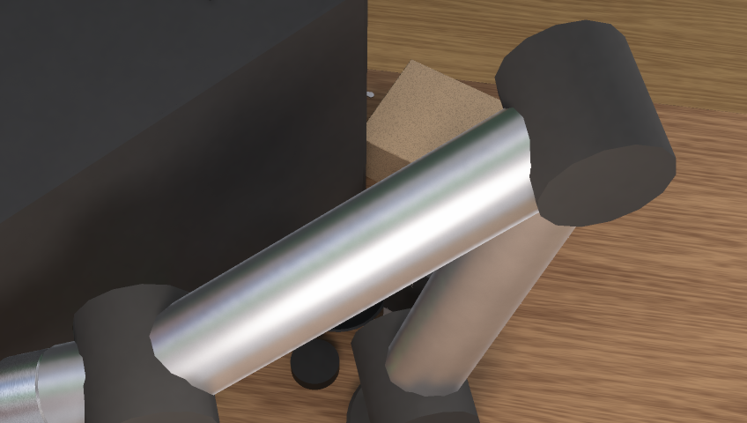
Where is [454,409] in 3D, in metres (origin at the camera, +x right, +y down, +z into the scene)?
(0.072, 0.176, 1.175)

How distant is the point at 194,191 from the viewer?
4.013 feet

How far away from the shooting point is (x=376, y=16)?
251.6 centimetres

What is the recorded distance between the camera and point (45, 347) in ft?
4.043

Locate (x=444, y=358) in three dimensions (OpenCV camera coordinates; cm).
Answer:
(6.0, 12.4, 112.1)

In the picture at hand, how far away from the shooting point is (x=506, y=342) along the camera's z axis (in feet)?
4.570

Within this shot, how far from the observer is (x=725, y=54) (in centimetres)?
247.7

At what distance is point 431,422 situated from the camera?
1183 millimetres

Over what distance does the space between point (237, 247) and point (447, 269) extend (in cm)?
36.1

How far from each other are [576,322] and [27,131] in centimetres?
61.8

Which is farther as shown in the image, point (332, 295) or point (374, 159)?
point (374, 159)

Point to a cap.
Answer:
(314, 364)

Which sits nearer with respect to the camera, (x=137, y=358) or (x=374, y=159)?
(x=137, y=358)

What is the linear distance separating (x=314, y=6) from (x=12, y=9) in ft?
0.871

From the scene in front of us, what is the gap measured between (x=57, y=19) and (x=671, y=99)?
59.33 inches

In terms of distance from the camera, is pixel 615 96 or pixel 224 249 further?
pixel 224 249

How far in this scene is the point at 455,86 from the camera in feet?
4.849

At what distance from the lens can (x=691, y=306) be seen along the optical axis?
141.7 cm
